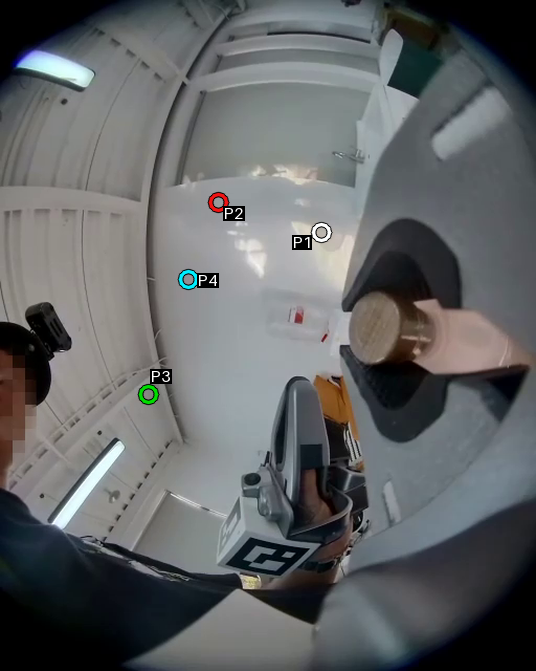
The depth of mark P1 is 1.14 m.
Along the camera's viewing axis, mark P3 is 2.03 m out.
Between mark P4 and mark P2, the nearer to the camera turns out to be mark P2.
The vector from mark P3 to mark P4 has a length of 1.87 m.
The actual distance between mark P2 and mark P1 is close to 0.97 m.
